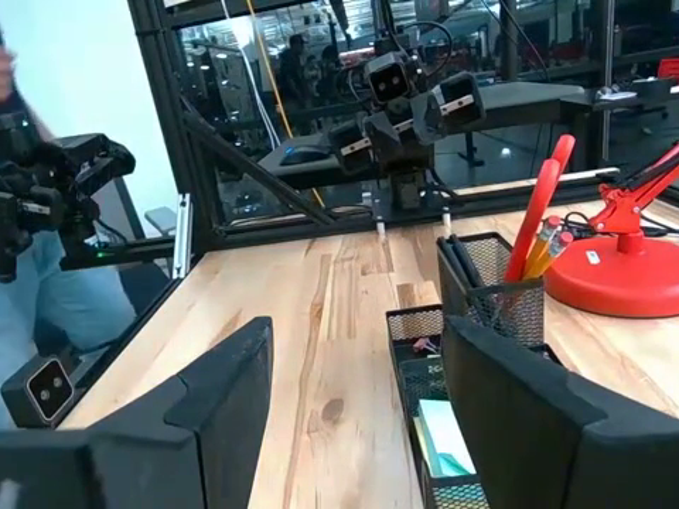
The distance from the camera to point (118,202) is 1839 mm.
The depth of point (374,198) is 853 mm.
The z-distance from the camera to point (333,398) is 381 mm.
In the depth comparison of point (519,482) and point (456,96), the closer one is point (519,482).
Point (50,407) sits 396 mm from the camera.
The estimated distance from point (456,96) to point (584,351) is 316 mm.
Measured from the camera, point (584,351) is 395 mm away.
Point (374,198) and point (118,202) are 1391 mm apart.
